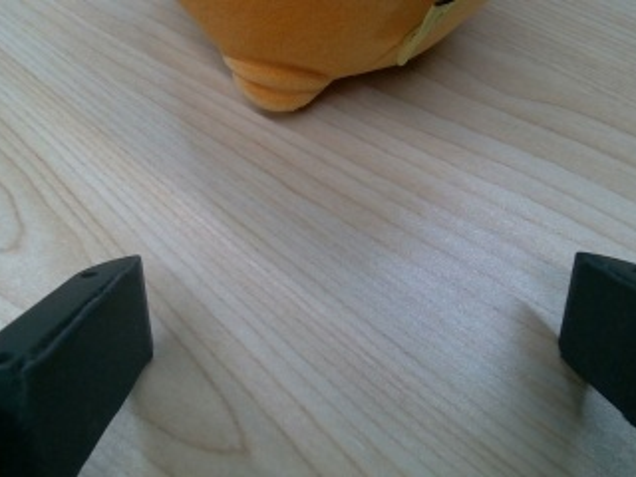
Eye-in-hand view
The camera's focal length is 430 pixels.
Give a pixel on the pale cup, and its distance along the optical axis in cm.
No pale cup in view, so I can't say.

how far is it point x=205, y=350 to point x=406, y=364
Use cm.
About 4.5 centimeters.

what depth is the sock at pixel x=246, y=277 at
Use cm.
I can't tell, because I don't see any sock.

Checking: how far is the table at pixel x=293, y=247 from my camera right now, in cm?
Estimated at 10.9 centimeters.

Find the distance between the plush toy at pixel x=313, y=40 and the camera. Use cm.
Looks like 10.0 centimeters.

